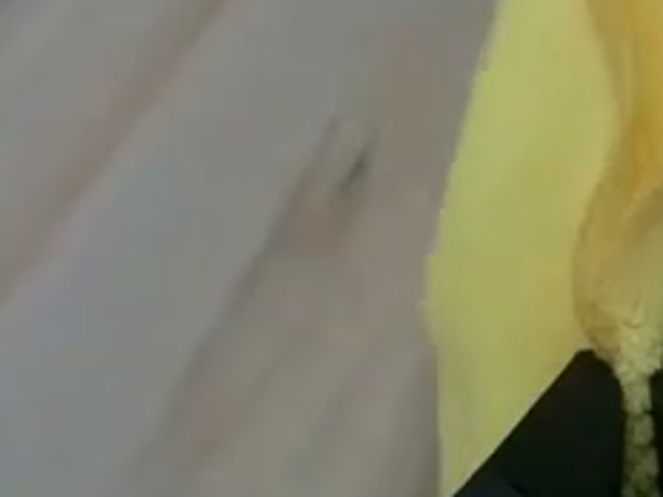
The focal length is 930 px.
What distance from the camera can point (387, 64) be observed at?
0.233m

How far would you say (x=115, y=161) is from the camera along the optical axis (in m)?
0.229

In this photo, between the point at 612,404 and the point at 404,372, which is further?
the point at 404,372

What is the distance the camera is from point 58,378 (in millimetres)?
201

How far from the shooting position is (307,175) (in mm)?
219

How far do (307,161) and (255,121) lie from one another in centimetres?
1.8

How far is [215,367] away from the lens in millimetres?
197

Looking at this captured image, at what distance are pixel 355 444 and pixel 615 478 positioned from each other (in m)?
0.114

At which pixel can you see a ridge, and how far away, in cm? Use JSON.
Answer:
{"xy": [650, 21], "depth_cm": 15.5}

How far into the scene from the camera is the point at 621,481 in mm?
78

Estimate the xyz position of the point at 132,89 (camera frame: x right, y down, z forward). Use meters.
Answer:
(-0.047, -0.039, 0.241)

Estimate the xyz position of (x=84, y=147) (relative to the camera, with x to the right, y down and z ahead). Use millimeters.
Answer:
(-56, -24, 232)

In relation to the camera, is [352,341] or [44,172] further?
[44,172]

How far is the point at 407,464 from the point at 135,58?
12.7 cm

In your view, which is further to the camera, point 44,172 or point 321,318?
point 44,172

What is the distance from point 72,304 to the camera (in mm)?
210

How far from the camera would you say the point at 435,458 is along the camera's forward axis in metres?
0.178

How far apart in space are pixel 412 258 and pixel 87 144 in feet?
0.275
